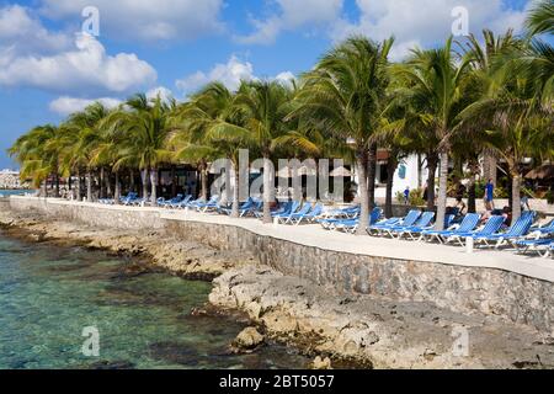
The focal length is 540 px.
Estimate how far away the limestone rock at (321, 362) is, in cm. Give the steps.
Endpoints: (311, 363), (331, 363)
Physical size ≈ 34.8 cm
Size in the image = 331 - 311 = 20 px
Depth = focal length * physical size / size in the image = 540 * 34.8 / 20 = 939.6 cm
